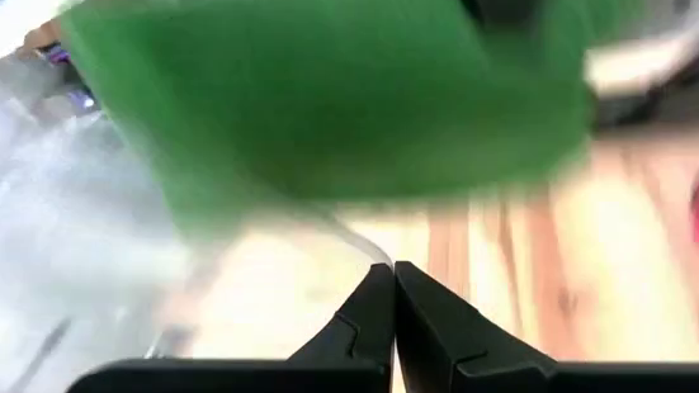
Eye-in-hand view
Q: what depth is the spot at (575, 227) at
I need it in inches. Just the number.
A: 16.4
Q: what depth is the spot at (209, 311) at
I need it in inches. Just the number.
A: 19.3
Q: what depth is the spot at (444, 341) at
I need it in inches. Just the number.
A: 2.5
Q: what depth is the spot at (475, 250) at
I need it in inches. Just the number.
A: 17.2
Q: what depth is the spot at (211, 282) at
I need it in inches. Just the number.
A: 20.8
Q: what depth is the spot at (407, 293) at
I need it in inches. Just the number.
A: 3.3
